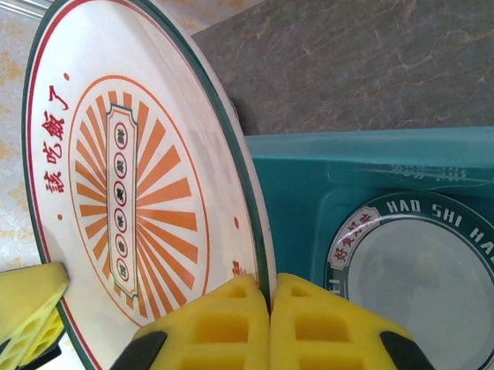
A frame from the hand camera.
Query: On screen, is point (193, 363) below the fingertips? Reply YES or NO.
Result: YES
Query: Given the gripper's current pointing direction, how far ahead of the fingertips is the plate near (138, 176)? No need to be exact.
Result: 5 cm
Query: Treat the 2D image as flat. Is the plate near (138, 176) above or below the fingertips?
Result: above
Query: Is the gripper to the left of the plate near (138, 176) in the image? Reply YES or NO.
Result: NO
